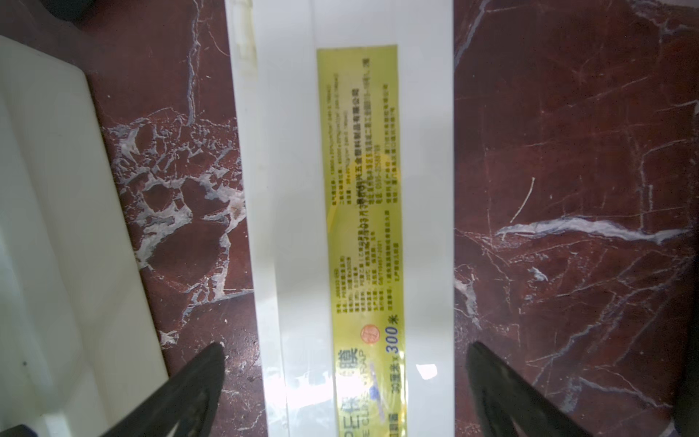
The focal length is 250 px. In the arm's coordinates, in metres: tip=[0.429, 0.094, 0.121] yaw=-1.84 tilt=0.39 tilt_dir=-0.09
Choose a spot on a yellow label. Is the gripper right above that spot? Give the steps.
Yellow label: at (358, 73)
Where the gripper would land: (347, 340)
Offset right in the picture ≈ 0.003 m
Offset up in the picture ≈ 0.101 m
Picture right, in the arm's axes = (cos(yaw), sin(yaw)) = (cos(-1.84), sin(-1.84)) = (-0.266, -0.964)
Picture up, in the arm's axes = (-sin(yaw), cos(yaw)) = (0.964, -0.266)
Move = offset right * picture right + offset up * picture up = 0.003 * (-0.266, -0.964) + 0.101 * (0.964, -0.266) = (0.097, -0.030) m
Target = tip + move = (0.429, 0.094) + (0.097, -0.030) = (0.526, 0.064) m
Distance to move = sqrt(0.097^2 + (-0.030)^2) = 0.102 m
Lined up (within 0.02 m)? 0.102 >= 0.02, so no
